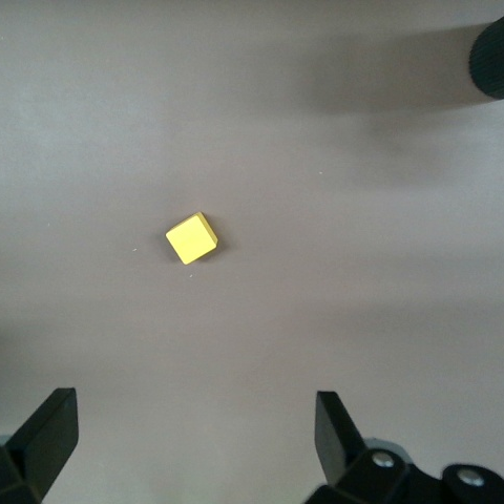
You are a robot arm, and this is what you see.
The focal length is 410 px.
Using the gripper's own axes, the move from the fingertips to the block seen at <193, 238> is 2.9 centimetres to the left, 3.6 centimetres up and 37.4 centimetres forward.
